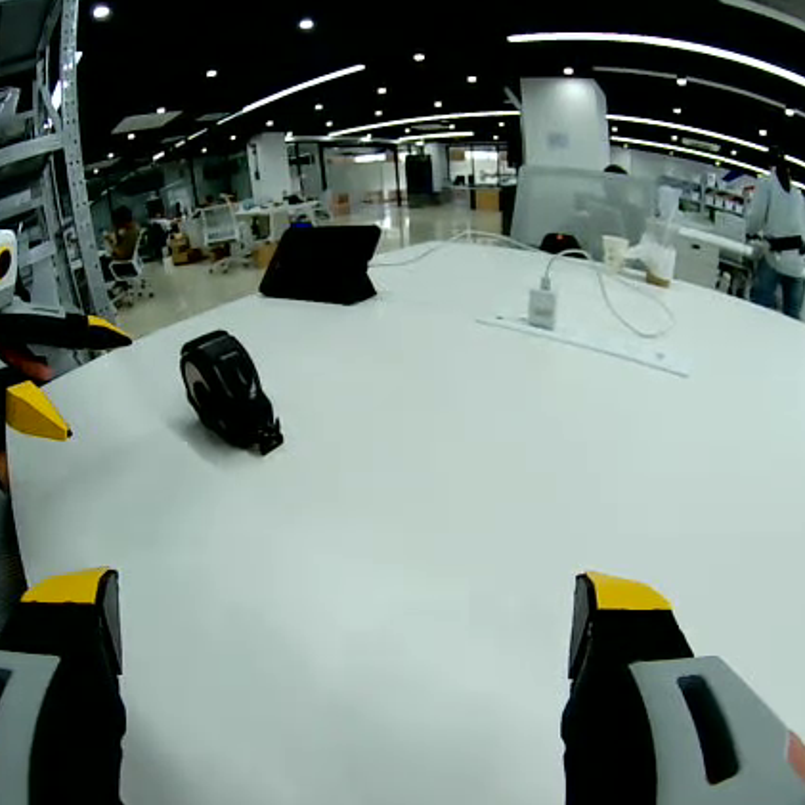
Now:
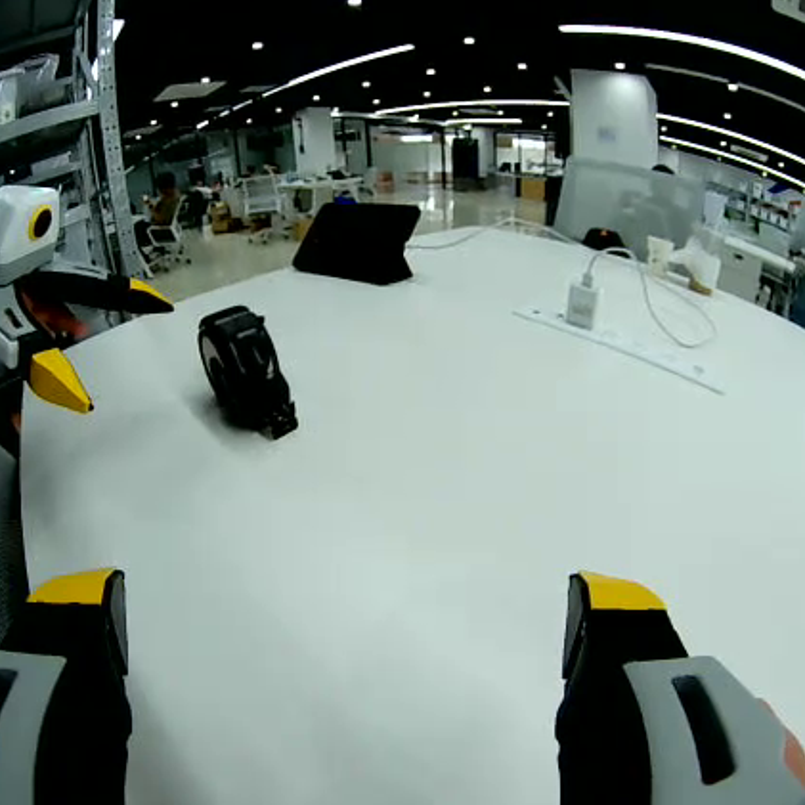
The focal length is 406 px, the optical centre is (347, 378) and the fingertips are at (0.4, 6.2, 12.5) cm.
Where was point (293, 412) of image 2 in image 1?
[278, 429]
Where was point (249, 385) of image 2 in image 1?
[233, 406]
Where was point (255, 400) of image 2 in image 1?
[240, 420]
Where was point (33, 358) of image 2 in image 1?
[8, 391]
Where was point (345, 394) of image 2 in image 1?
[324, 410]
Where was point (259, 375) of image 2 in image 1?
[243, 395]
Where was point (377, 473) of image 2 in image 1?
[363, 480]
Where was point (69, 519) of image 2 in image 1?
[63, 543]
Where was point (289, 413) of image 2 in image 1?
[274, 430]
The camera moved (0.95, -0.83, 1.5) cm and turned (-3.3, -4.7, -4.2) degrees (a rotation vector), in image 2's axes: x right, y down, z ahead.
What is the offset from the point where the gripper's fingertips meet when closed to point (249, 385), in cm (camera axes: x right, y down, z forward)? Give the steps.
Same point in image 1: (233, 406)
Lens distortion: too large to triangulate
Depth ≈ 30.1 cm
Right of the camera ≈ -7.5 cm
Down from the camera ≈ 0.5 cm
From the fingertips = (right, down, depth) − fingertips = (-7.5, 0.5, 30.1) − (0.4, 6.2, 12.5) = (-7.9, -5.7, 17.6) cm
Between the fingers? no
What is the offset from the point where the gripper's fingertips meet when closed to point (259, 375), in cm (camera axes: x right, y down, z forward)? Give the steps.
Same point in image 1: (243, 395)
Lens distortion: too large to triangulate
Depth ≈ 30.0 cm
Right of the camera ≈ -6.7 cm
Down from the camera ≈ -0.2 cm
From the fingertips = (right, down, depth) − fingertips = (-6.7, -0.2, 30.0) − (0.4, 6.2, 12.5) = (-7.1, -6.4, 17.5) cm
Between the fingers? no
